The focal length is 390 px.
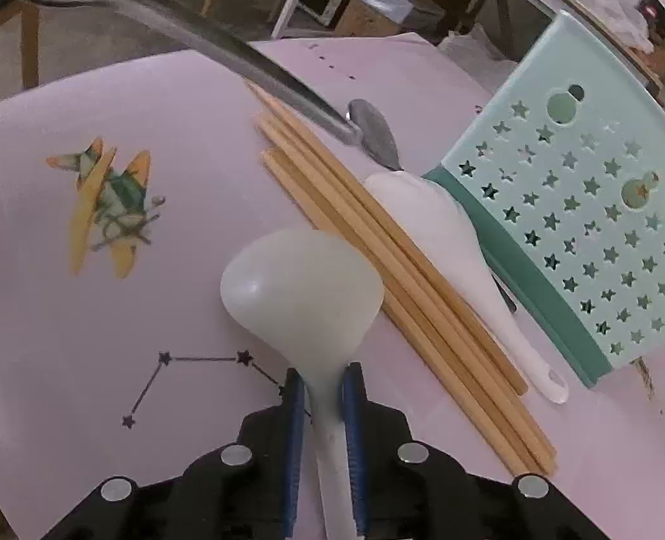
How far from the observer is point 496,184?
210 mm

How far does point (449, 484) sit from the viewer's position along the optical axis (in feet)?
0.206

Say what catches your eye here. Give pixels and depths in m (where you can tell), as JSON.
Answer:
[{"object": "mint utensil holder", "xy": [600, 220], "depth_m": 0.178}, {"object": "chopsticks", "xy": [389, 271]}, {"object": "metal spoon", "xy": [172, 16], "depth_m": 0.102}, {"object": "pink table", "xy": [6, 310], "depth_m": 0.099}, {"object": "white rice paddle", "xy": [303, 284], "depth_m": 0.134}]

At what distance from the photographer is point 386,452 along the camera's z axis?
0.249 feet

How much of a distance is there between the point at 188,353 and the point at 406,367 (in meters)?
0.090

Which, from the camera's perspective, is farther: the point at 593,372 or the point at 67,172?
the point at 593,372

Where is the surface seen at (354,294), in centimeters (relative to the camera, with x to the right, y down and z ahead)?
(0.8, 0.9, 13.7)

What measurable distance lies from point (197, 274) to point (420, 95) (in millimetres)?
293

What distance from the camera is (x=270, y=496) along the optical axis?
6.6 cm

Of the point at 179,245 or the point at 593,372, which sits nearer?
the point at 179,245

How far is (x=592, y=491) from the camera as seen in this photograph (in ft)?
0.561

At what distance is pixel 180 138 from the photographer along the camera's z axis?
0.176 m

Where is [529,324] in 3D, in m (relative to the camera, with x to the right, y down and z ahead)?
(0.123, 0.033, 0.222)

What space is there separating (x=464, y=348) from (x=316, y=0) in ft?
6.512

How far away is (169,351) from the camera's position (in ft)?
0.398

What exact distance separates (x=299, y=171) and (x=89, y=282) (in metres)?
0.113

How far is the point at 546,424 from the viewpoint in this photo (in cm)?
18.2

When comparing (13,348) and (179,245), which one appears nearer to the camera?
(13,348)
